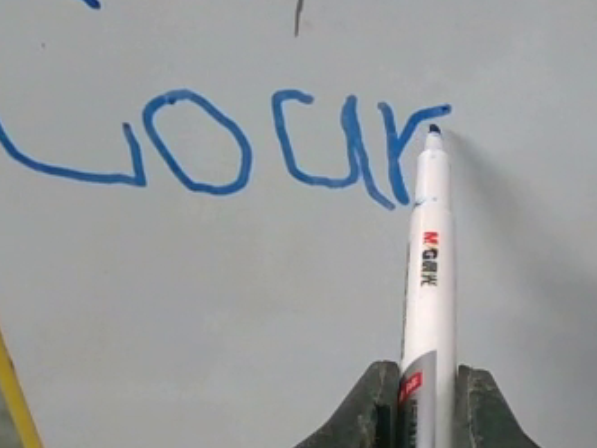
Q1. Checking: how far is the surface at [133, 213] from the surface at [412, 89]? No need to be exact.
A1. ~9 cm

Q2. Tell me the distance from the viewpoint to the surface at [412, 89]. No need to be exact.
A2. ~20 cm

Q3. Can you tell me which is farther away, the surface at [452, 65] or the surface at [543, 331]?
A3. The surface at [543, 331]

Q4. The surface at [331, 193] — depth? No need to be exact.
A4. ~22 cm

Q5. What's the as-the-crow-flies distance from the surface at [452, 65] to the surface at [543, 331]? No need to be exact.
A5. ~9 cm

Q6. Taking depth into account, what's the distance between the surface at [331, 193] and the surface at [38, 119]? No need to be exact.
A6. ~8 cm

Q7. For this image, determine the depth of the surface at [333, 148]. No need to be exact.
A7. ~21 cm

